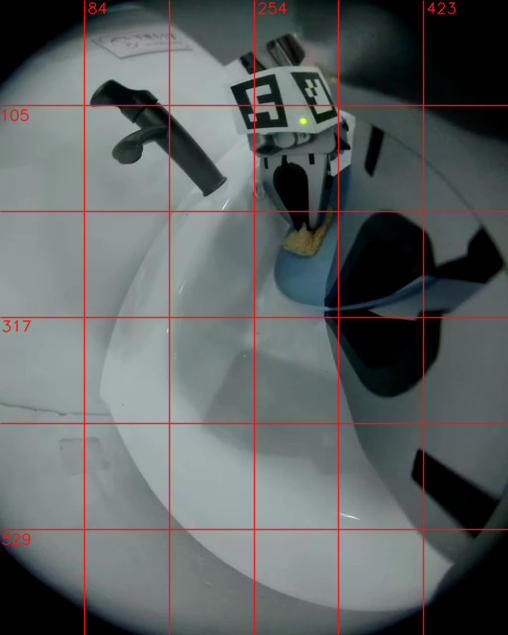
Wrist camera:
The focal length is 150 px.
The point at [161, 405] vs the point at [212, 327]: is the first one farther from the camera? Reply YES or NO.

NO.

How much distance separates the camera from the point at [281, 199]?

About 178 mm.

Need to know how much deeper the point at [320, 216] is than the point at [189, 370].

About 48 mm.

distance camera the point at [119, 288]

About 173 mm.

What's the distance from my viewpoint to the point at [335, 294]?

About 85 mm.

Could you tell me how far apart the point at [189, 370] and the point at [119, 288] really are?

About 173 mm.

